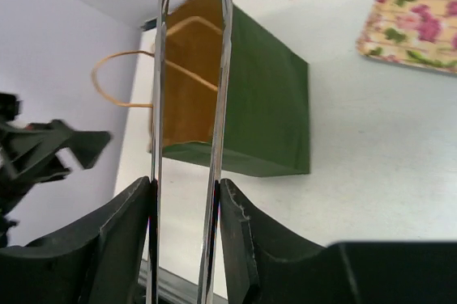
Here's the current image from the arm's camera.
### Give the along-axis distance from the fingertip plane to the tan loop handle at (193, 19). Measure in cm.
31.8

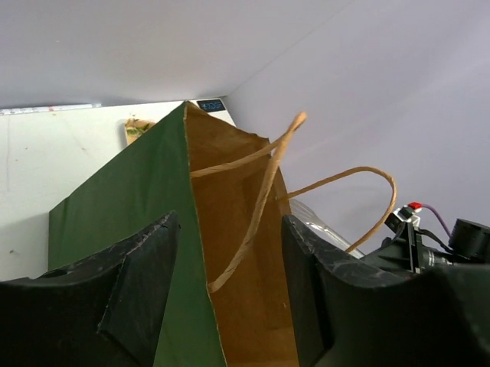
### Give the along-axis distance from the fingertip plane to the bag at (145, 183). Measure in cm.
6.6

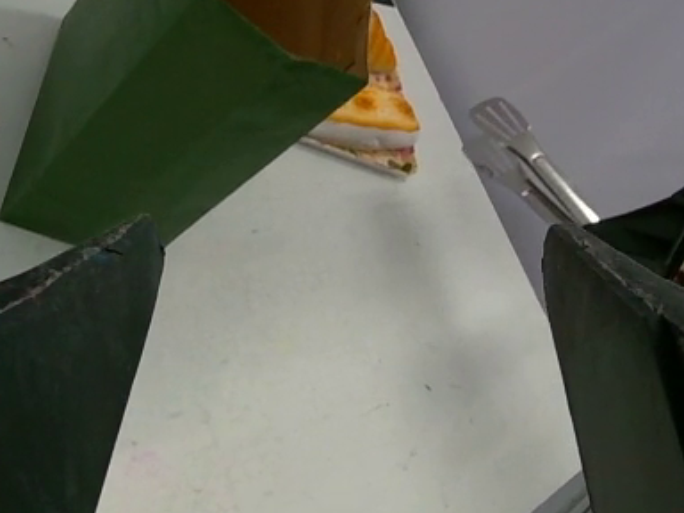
### Give the along-axis distance from the fingertip plane to the bag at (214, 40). Measure in cm.
18.3

